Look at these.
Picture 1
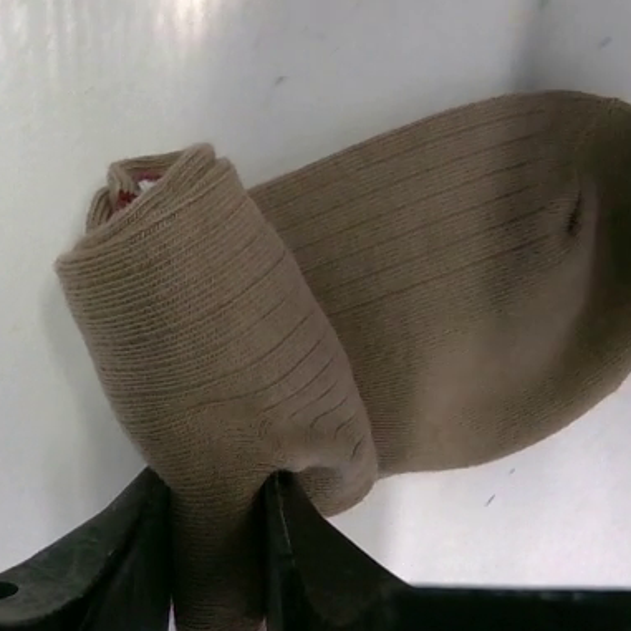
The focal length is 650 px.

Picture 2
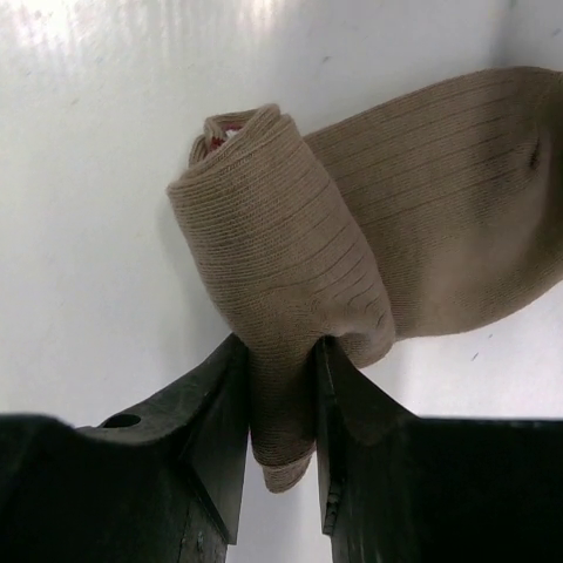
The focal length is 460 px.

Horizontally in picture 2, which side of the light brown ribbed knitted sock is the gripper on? Left
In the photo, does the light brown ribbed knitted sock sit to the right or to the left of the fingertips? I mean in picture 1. Right
